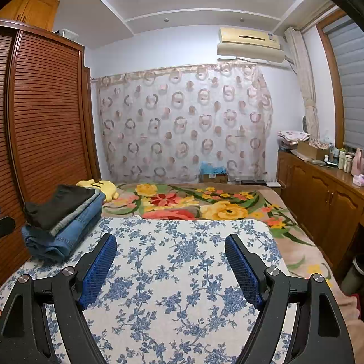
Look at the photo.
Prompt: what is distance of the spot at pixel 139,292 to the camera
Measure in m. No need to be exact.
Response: 0.3 m

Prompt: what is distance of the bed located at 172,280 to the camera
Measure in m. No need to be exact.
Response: 0.3 m

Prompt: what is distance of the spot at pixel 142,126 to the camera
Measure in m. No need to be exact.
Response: 2.2 m

